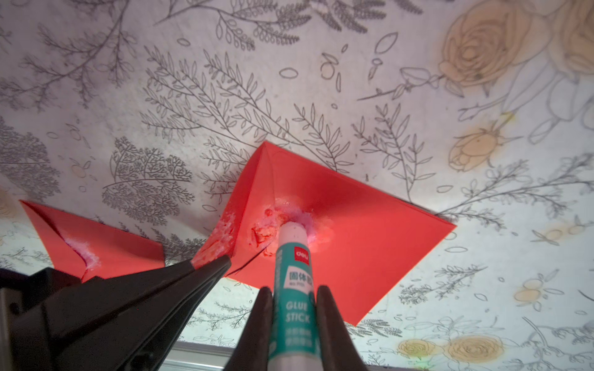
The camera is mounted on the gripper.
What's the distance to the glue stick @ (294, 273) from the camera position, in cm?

About 8.4 cm.

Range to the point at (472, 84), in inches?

About 3.1 in.

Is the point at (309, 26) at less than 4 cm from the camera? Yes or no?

No.

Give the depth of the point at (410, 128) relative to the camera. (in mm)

About 89 mm.

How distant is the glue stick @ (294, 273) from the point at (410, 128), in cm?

About 7.5 cm.

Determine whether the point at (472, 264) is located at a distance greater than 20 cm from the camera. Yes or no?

No.

